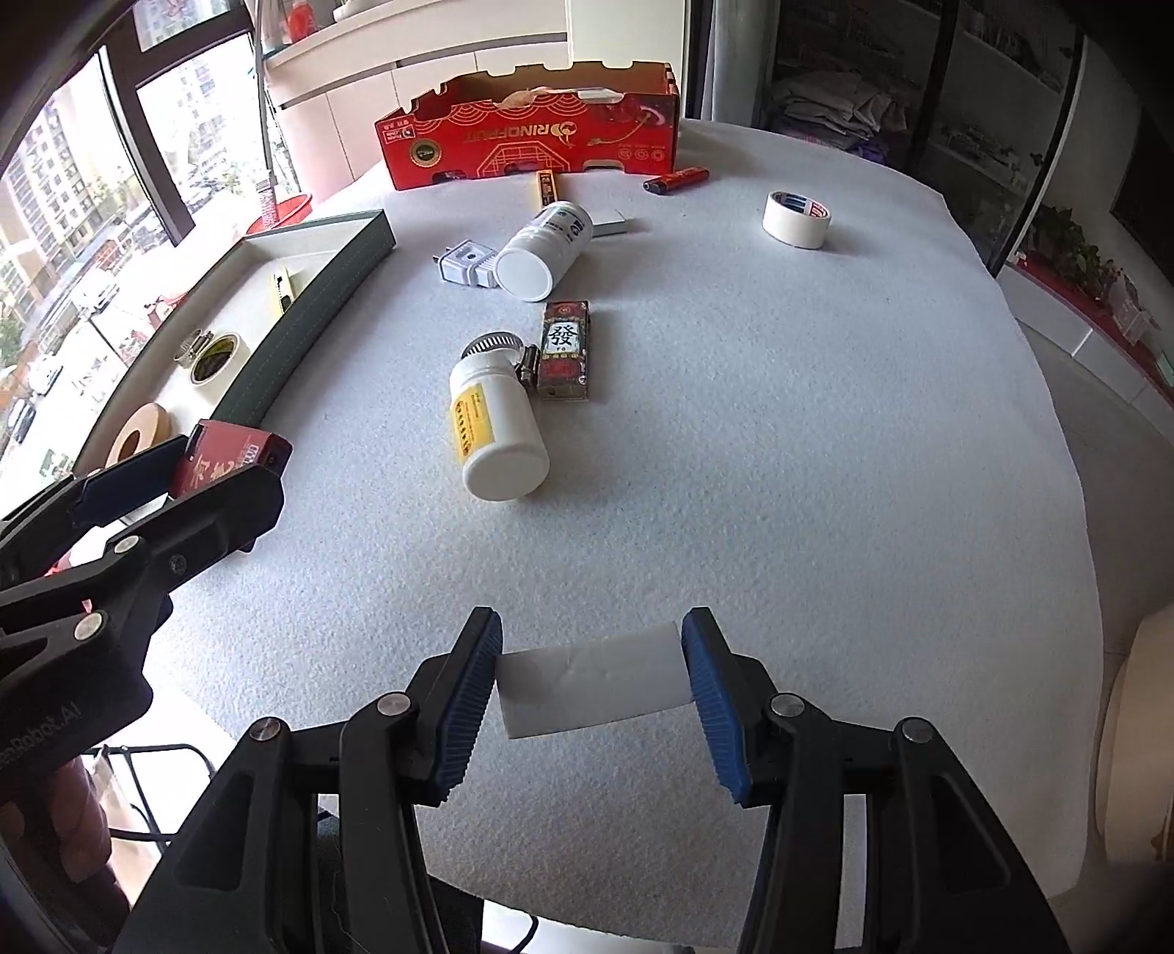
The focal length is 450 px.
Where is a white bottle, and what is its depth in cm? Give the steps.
Position in the image: (495, 428)
Opposite edges: (454, 434), (534, 418)
Size in the image = sqrt((534 - 454)^2 + (434 - 418)^2) = 82 px
True size: about 3.3 cm
Depth = focal length * true size / size in the image = 450 * 3.3 / 82 = 18.1 cm
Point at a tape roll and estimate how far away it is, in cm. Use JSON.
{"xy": [797, 220], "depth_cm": 26.5}
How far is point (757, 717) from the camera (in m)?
0.072
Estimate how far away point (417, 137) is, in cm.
30.8
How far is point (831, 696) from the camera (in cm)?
14.9
